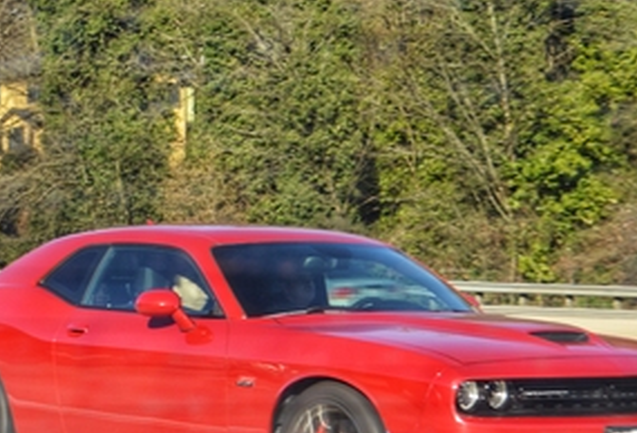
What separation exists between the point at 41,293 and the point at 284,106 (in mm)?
33623

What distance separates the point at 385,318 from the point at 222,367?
0.83m

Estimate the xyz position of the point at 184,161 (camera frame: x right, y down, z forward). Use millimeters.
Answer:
(-3700, -1512, 45096)

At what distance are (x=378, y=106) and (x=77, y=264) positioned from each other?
3261 cm

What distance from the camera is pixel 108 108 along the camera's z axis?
47.6 meters

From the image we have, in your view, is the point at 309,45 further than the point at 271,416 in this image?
Yes

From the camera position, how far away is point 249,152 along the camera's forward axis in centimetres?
4274

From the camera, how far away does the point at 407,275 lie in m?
8.65

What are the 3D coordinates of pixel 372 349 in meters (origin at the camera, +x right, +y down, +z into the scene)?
(0.23, 0.58, 7.09)

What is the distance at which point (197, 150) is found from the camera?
44621mm

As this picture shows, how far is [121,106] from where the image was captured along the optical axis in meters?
47.2

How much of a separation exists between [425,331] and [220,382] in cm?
100

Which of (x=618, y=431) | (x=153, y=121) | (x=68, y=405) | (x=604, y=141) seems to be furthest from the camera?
(x=153, y=121)

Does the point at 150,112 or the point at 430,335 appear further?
the point at 150,112

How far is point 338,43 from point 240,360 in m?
35.2

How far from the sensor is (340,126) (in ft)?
136

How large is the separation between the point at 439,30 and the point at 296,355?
109 feet

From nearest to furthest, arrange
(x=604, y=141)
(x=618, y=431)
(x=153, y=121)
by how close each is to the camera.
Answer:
(x=618, y=431) → (x=604, y=141) → (x=153, y=121)

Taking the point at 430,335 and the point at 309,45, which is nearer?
the point at 430,335

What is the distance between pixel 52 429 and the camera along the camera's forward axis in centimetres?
851

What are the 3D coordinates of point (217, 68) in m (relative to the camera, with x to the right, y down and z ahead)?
(-2.76, -4.07, 44.74)

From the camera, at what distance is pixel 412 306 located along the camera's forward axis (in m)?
8.31

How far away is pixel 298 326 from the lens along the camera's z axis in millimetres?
7582
